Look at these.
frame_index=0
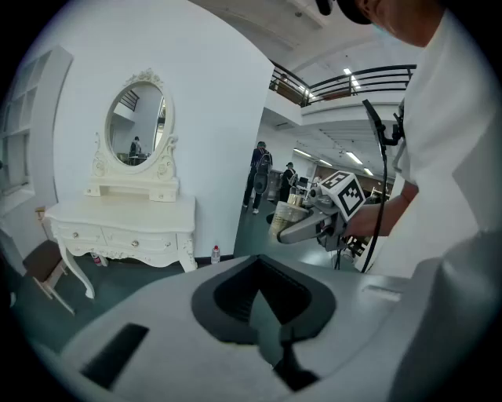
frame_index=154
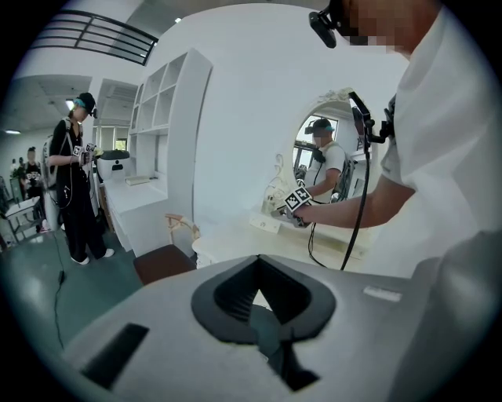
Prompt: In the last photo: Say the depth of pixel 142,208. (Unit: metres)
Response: 0.64

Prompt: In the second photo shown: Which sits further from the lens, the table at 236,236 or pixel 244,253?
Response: table at 236,236

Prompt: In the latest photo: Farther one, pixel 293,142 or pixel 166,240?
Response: pixel 166,240

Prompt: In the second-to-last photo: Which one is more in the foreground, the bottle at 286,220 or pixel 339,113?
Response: bottle at 286,220

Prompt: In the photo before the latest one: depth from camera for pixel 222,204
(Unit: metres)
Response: 1.02

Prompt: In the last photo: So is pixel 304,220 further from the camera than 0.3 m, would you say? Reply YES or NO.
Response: YES

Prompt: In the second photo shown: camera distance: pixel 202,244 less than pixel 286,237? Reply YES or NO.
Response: YES

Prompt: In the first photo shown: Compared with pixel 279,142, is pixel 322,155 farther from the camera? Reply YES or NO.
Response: YES

